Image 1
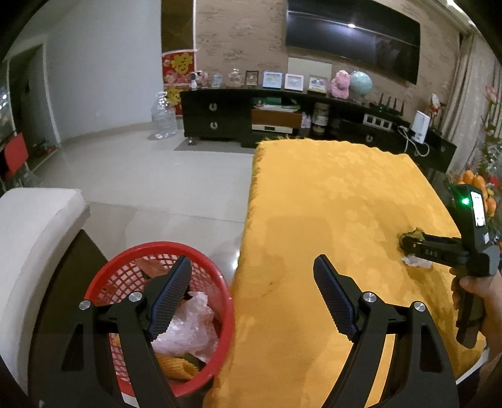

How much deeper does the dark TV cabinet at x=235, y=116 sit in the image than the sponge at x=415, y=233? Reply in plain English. By about 100cm.
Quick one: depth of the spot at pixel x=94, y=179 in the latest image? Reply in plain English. 110cm.
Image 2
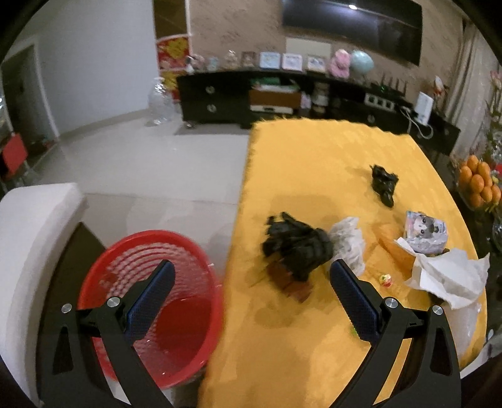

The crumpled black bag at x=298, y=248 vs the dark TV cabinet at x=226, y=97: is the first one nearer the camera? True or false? True.
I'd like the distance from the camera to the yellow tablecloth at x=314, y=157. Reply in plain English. It's about 37cm away.
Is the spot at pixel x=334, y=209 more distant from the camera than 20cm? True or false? True.
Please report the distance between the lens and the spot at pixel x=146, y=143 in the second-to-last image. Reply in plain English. The spot at pixel x=146, y=143 in the second-to-last image sits about 150cm away.
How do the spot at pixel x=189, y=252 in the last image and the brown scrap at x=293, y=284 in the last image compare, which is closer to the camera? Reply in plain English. The brown scrap at x=293, y=284 in the last image is closer.
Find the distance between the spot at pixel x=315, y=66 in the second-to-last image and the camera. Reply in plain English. It's roughly 121cm from the lens.
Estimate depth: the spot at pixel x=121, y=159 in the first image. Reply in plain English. Around 131cm.
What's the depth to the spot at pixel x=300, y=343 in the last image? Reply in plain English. About 16cm from the camera.
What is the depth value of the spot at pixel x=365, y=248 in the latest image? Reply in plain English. Its depth is about 23cm.
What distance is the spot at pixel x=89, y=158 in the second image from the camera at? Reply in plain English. It's 124cm away.
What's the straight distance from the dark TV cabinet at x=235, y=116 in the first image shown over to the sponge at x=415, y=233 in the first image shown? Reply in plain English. Close to 126cm.
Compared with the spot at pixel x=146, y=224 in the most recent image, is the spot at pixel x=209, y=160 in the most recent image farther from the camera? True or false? True.
